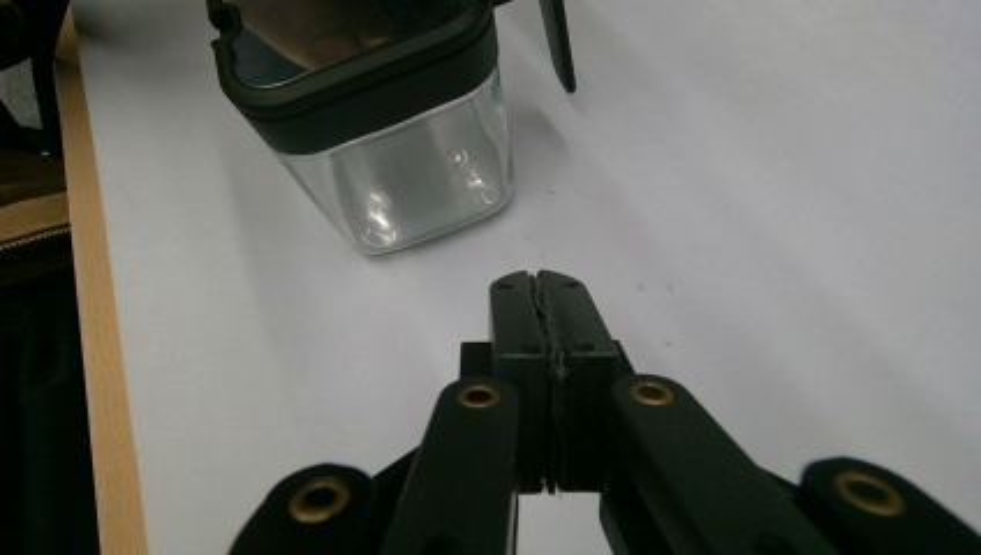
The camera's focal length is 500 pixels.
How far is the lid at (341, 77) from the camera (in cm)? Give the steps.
Actual size ≈ 6.7 cm
Edges: (220, 77), (487, 77)
Apparent size = 487 - 220 = 267 px
Depth = focal length · actual size / apparent size = 500 · 6.7 / 267 = 12.5 cm
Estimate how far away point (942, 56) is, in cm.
20.6
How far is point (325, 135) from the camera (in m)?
0.131
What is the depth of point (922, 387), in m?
0.155
